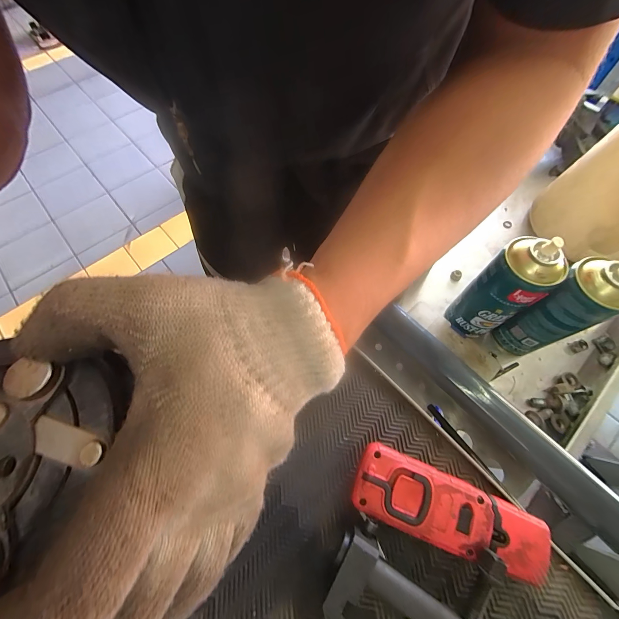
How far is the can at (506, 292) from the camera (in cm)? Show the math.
Opposite edges: (453, 329), (562, 240)
True span ≈ 17.3 cm
Span in the image = √((562 − 453)² + (329 − 240)²) = 141 px
Focal length ≈ 290 px
Depth = focal length × true span ÷ span in the image = 290 × 17.3 ÷ 141 = 35.6 cm
